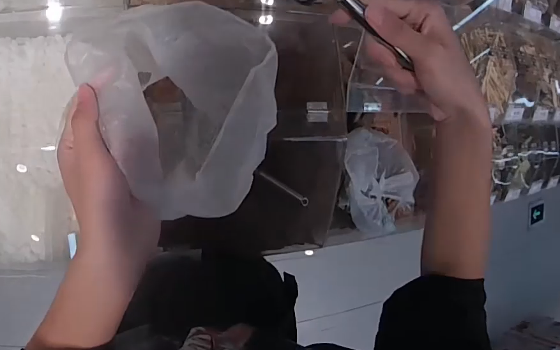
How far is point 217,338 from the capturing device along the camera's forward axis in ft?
1.220

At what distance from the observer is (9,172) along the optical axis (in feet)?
1.692

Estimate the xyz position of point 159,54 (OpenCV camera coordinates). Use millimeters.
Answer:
(-122, -126, 382)

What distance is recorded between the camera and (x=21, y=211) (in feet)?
1.742

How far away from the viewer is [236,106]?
372 mm

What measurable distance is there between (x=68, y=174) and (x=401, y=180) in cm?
69.0

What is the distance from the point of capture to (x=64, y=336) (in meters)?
0.281

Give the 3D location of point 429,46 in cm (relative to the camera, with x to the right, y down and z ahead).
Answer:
(12.3, -9.3, 28.1)

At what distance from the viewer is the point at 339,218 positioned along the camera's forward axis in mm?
864

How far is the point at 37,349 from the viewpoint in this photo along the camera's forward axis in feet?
0.945

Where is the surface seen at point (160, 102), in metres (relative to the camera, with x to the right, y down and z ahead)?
(-0.158, -0.097, 0.503)

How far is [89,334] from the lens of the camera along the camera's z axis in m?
0.285

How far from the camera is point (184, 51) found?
360 mm
